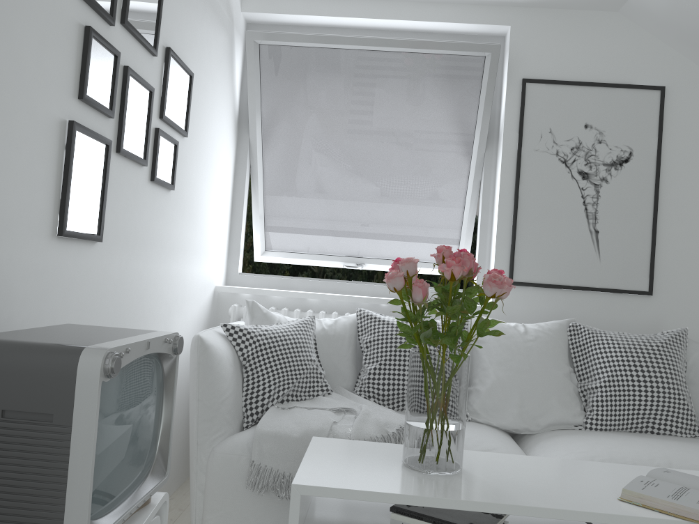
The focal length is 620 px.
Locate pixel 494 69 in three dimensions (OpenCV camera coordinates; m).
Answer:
(0.74, -0.98, 3.14)

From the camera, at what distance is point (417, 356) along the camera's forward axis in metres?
1.63

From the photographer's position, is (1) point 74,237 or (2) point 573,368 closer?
(1) point 74,237

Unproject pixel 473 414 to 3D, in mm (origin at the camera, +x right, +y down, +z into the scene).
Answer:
(520, 639, 2591)

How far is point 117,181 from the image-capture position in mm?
1950

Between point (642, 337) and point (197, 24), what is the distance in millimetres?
2350

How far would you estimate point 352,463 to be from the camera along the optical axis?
1.64 meters

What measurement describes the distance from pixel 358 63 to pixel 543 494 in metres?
2.38

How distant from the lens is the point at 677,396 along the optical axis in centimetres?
254

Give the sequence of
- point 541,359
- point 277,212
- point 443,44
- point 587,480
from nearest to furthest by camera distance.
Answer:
point 587,480, point 541,359, point 443,44, point 277,212

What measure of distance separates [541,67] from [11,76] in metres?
2.61

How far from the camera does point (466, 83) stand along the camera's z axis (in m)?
3.22

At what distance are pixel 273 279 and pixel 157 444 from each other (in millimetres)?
1998

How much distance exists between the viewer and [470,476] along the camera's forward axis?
1602 millimetres

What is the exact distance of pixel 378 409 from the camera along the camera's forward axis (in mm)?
2423

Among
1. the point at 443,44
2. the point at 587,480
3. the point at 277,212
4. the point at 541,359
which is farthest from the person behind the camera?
the point at 277,212

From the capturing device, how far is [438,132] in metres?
3.35

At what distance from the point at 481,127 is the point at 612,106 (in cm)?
67

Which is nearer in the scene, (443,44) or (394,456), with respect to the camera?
(394,456)

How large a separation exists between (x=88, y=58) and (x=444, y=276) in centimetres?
112

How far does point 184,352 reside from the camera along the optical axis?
2.75 m

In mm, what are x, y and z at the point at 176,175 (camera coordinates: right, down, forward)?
(-695, -349, 2486)

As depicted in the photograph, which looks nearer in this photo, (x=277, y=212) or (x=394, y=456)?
(x=394, y=456)
